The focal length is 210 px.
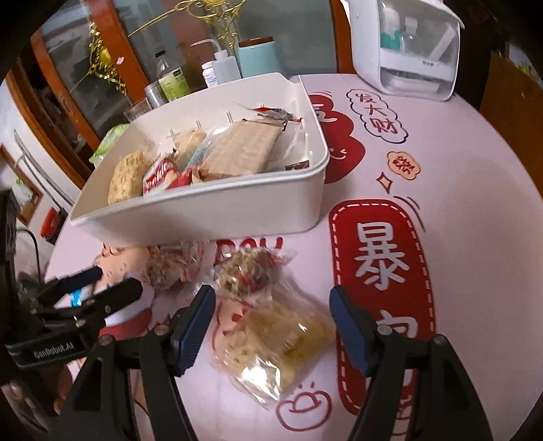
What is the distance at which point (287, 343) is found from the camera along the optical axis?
125mm

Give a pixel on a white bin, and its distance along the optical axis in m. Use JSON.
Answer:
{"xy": [210, 217], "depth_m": 0.167}

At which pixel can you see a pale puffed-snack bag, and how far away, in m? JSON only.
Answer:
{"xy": [281, 335], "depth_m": 0.128}

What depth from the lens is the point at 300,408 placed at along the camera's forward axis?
119mm

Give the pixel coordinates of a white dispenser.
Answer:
(403, 47)

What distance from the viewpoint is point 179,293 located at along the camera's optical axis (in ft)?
0.622

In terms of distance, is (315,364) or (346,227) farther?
(346,227)

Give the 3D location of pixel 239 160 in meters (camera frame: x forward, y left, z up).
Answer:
(0.178, 0.030, 0.066)

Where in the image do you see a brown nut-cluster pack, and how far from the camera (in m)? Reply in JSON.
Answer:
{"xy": [169, 267], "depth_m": 0.174}

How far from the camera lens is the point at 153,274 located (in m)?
0.175

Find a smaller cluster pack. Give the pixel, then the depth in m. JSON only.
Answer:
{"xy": [247, 271], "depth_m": 0.152}

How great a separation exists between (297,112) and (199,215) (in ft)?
0.788

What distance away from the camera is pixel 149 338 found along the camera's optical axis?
67mm

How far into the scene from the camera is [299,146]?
234mm

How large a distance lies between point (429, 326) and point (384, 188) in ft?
0.508

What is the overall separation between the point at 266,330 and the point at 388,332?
0.085 m

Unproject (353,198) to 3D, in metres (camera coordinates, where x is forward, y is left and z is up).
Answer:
(0.209, -0.087, 0.038)

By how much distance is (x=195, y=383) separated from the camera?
141 millimetres

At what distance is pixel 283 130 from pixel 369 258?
17.7cm

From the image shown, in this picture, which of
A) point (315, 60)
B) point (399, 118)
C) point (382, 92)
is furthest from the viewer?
point (315, 60)

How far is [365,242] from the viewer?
0.182 meters

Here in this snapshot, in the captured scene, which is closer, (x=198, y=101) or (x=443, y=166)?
(x=443, y=166)
